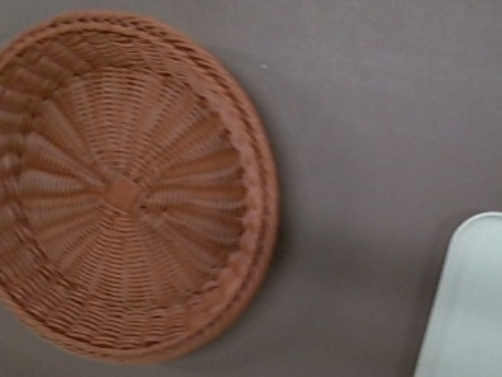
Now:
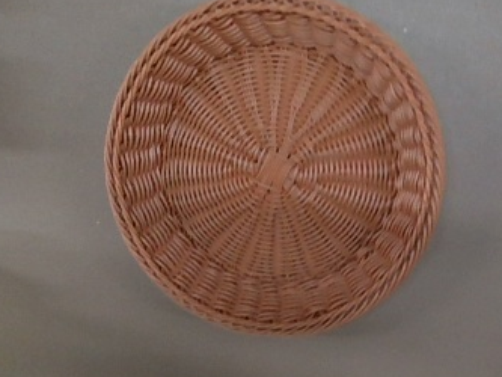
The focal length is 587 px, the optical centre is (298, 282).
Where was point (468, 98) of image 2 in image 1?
[323, 142]
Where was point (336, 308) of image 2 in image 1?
[169, 340]
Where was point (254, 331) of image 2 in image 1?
[84, 353]
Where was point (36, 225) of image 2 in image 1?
out of view
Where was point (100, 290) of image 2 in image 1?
out of view
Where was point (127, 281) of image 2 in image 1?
out of view
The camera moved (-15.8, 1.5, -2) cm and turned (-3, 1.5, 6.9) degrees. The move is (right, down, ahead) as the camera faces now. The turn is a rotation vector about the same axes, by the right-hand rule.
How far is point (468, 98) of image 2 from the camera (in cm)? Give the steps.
Match in image 1: (323, 142)
Lens distortion: small
Without the rotation = (323, 142) rotated by (3, -1.5, -6.9) degrees = (289, 108)
Shift in x = 289 - 468 = -179 px
Pixels from centre = 289 - 298 = -9 px
Depth = (focal length * move right - pixels from centre * move ahead) / shift = (587 * (-15.8) - (-9) * (-2)) / (-179) = (-9274.6 - 18) / (-179) = -9292.6 / (-179) = 51.9 cm
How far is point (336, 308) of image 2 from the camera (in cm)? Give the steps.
Match in image 1: (169, 340)
Lens distortion: small
Without the rotation = (169, 340) rotated by (3, -1.5, -6.9) degrees = (160, 325)
Shift in x = 160 - 336 = -176 px
Pixels from centre = 160 - 298 = -138 px
Depth = (focal length * move right - pixels from centre * move ahead) / shift = (587 * (-15.8) - (-138) * (-2)) / (-176) = (-9274.6 - 276) / (-176) = -9550.6 / (-176) = 54.3 cm
